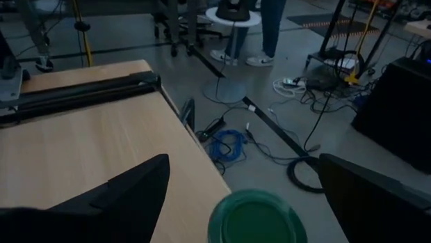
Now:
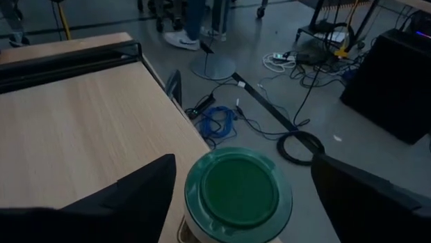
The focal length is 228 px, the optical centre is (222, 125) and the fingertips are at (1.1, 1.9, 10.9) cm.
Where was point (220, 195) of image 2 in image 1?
[239, 237]
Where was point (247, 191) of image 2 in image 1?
[265, 234]
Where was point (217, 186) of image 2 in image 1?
[237, 229]
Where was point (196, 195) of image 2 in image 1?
[217, 236]
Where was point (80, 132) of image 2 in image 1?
[101, 160]
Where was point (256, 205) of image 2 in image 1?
out of view
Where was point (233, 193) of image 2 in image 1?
[251, 236]
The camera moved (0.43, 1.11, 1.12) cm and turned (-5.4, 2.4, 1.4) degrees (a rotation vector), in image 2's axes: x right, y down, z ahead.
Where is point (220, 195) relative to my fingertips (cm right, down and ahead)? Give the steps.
Same point in image 1: (239, 237)
Lens distortion: small
With the camera's turn undone = (239, 237) rotated by (5.4, -2.4, -1.4) degrees = (231, 211)
Disparity in y = 211 - 195 = 16 px
Pixels from centre = 211 - 125 = 86 px
Depth = (focal length × move down - pixels from centre × move ahead) / disparity = (228 × 1.11 - 86 × 1.12) / 16 = (253.08 - 96.32) / 16 = 156.76 / 16 = 9.8 cm
Right of the camera = (x - centre x) × depth / focal length = (220 - 222) × 9.8 / 228 = -0.1 cm
Down from the camera = (y - centre y) × depth / focal length = (195 - 125) × 9.8 / 228 = 3.0 cm
From the fingertips = (right, down, depth) - fingertips = (-0.1, 3.0, 9.8) - (1.1, 1.9, 10.9) = (-1.2, 1.1, -1.1) cm
Between the fingers? yes
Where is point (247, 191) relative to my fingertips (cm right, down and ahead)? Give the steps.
Same point in image 1: (265, 234)
Lens distortion: small, but the point shifts too little to triangulate reliably
Estimated depth ≈ 9.3 cm
Right of the camera = (x - centre x) × depth / focal length = (247 - 222) × 9.3 / 228 = 1.0 cm
Down from the camera = (y - centre y) × depth / focal length = (191 - 125) × 9.3 / 228 = 2.7 cm
From the fingertips = (right, down, depth) - fingertips = (1.0, 2.7, 9.3) - (1.1, 1.9, 10.9) = (-0.1, 0.8, -1.6) cm
Between the fingers? yes
